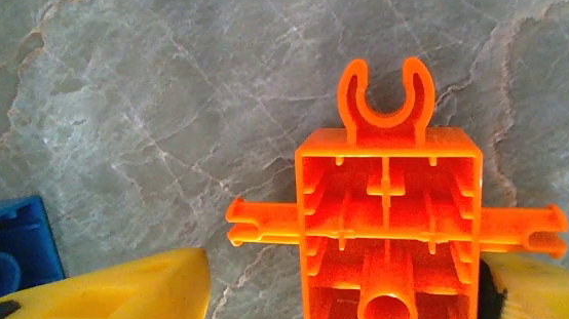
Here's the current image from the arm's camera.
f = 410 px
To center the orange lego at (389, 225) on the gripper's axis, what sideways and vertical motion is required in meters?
Slide 0.011 meters to the right and 0.023 meters up.
